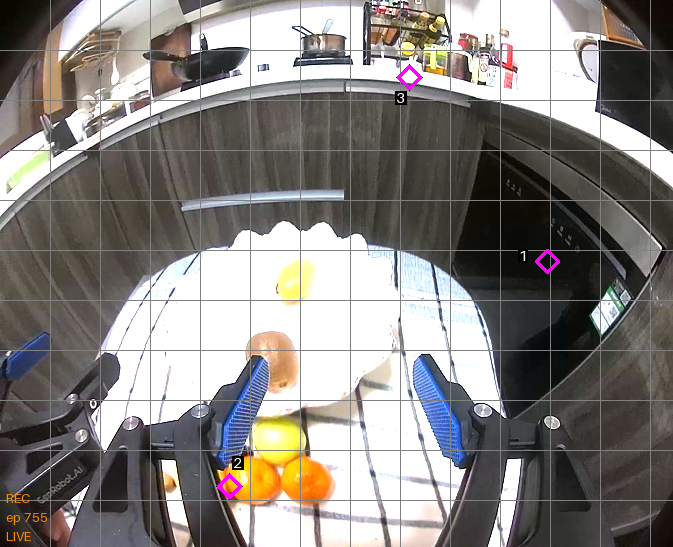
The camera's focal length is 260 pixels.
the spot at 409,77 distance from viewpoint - 0.486 meters.
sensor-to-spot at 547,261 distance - 0.387 meters.
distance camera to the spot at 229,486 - 0.162 meters.
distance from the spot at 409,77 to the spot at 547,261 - 0.551 meters.
